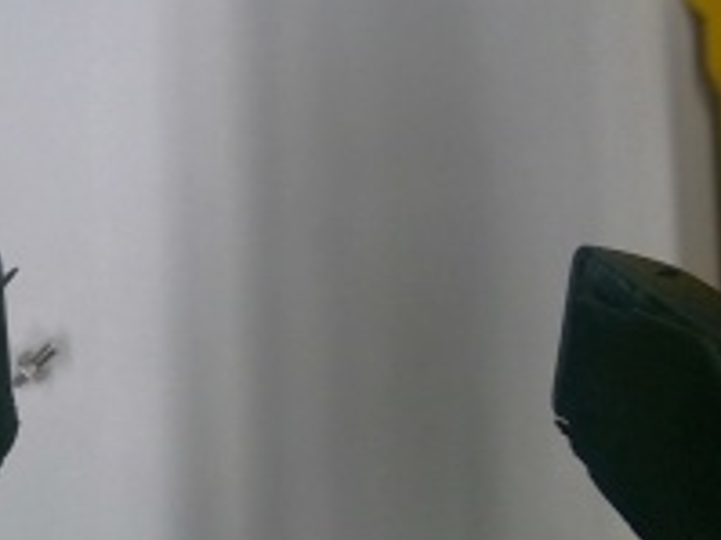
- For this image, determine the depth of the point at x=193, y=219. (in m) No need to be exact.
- About 0.21 m.
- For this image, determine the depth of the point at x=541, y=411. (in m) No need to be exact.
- About 0.24 m.
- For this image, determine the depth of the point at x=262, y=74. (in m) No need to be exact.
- About 0.22 m.
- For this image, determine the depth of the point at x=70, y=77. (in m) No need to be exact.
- About 0.20 m.
